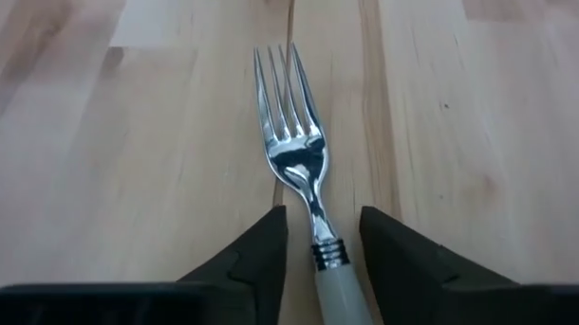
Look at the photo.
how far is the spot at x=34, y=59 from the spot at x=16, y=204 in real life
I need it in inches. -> 2.0 in or so.
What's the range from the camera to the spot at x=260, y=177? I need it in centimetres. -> That's 8.7 cm.
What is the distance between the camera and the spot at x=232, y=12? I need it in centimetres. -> Close to 10.9 cm.
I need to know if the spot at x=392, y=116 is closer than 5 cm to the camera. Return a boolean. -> False
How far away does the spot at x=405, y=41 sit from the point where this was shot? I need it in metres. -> Depth: 0.102 m.
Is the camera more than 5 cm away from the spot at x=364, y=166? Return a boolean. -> True
